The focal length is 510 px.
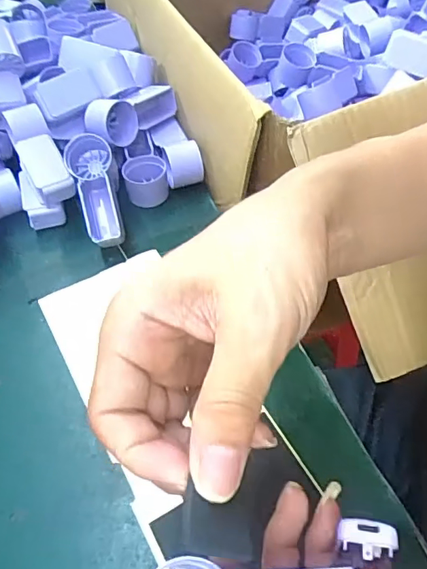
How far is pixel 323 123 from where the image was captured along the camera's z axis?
0.36 m

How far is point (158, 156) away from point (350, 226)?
288 millimetres

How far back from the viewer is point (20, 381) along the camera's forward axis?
37.0 cm

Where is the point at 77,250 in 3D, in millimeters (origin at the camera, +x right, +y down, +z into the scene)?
(-121, -30, 451)

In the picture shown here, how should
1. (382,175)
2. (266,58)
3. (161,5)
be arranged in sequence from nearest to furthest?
1. (382,175)
2. (161,5)
3. (266,58)

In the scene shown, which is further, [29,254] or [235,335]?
[29,254]

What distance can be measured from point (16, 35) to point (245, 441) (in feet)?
1.90

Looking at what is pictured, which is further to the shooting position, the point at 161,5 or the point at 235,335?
the point at 161,5

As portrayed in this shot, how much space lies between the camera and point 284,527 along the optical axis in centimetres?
23.0

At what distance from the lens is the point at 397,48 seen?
1.699 ft

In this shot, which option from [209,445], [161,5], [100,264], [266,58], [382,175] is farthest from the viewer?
[266,58]

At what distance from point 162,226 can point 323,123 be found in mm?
168

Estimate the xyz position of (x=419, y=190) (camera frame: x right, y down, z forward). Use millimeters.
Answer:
(104, -48, 260)

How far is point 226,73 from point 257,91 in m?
0.25

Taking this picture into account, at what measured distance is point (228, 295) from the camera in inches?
7.29

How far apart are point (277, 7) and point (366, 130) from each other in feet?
1.90

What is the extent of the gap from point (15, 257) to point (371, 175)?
12.88 inches

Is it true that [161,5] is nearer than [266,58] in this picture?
Yes

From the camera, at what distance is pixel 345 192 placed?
223 millimetres

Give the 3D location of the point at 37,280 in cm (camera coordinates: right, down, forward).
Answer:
(-15.1, -0.3, 43.2)

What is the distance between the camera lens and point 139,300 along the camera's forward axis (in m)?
0.19

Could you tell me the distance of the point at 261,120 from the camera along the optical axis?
379mm

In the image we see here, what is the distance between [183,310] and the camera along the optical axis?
0.19 meters
